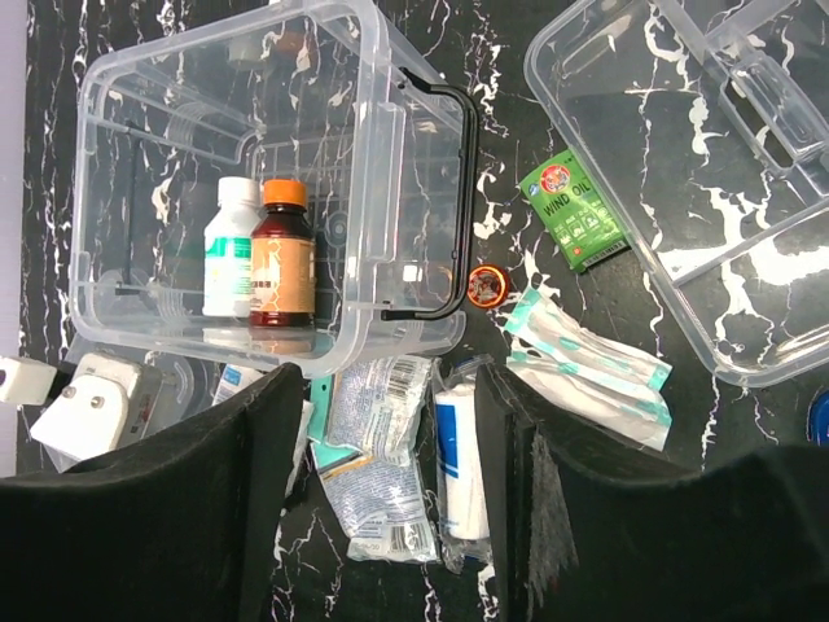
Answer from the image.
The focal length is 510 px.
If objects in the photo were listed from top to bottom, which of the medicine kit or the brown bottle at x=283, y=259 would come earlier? the medicine kit
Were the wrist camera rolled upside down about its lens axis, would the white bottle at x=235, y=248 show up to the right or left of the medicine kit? right
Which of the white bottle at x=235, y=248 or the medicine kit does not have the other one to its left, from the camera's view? the white bottle
